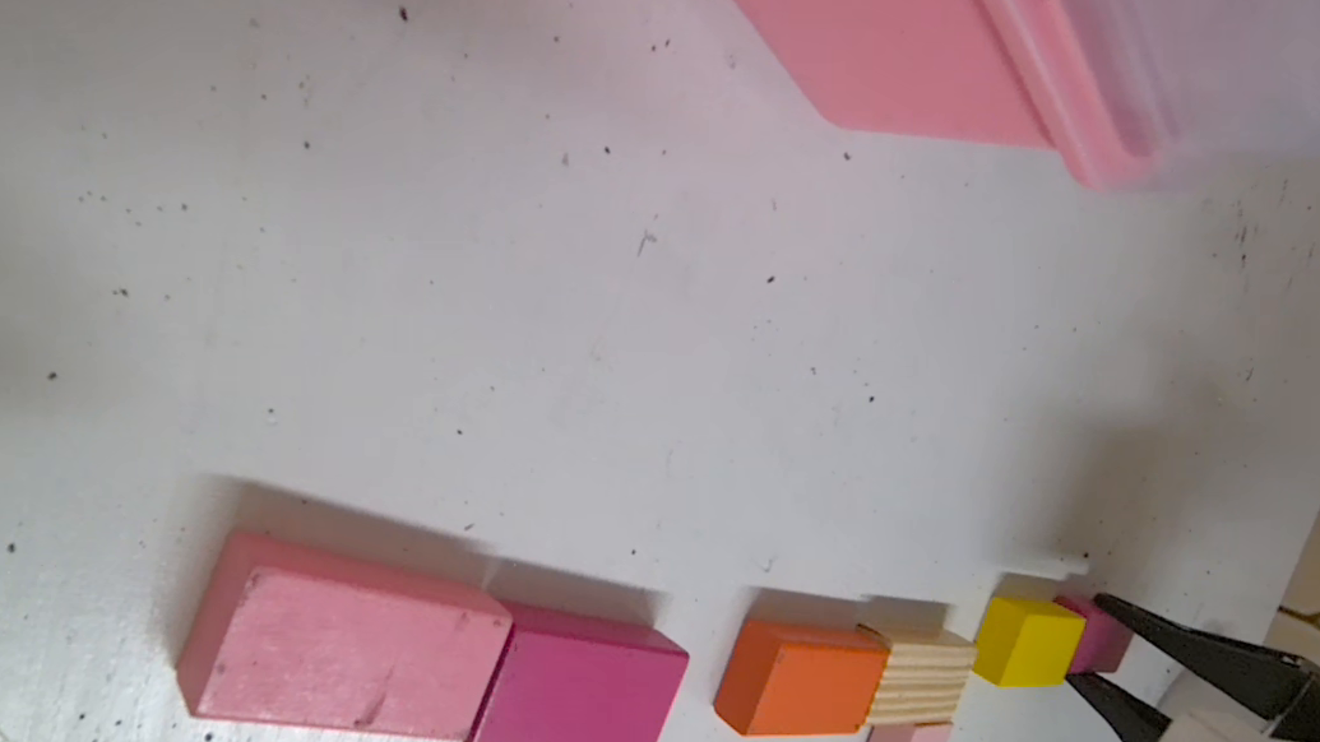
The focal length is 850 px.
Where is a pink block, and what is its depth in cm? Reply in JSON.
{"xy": [329, 641], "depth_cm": 15.9}
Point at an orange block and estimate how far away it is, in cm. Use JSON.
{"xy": [805, 678], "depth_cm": 25.5}
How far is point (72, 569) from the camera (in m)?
0.145
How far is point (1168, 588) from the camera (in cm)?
45.9
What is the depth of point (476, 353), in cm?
17.7
